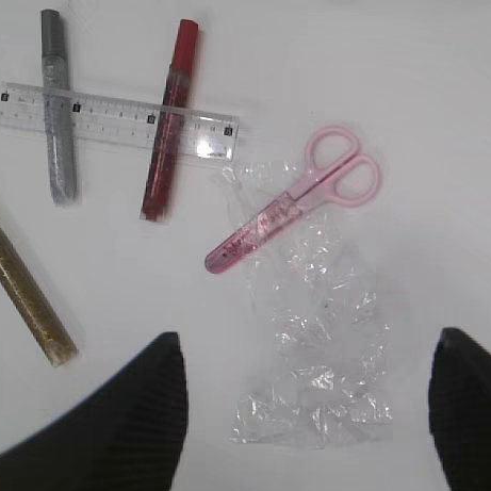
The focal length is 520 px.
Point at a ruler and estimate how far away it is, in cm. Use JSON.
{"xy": [117, 121], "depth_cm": 32.9}
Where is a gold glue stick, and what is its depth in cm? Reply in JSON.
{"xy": [46, 327], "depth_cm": 32.6}
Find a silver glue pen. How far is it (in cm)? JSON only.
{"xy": [55, 71], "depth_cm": 34.1}
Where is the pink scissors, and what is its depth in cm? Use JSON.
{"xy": [315, 189], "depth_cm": 32.3}
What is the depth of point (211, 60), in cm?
34.1
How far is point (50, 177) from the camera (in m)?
0.34
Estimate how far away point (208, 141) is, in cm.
32.2
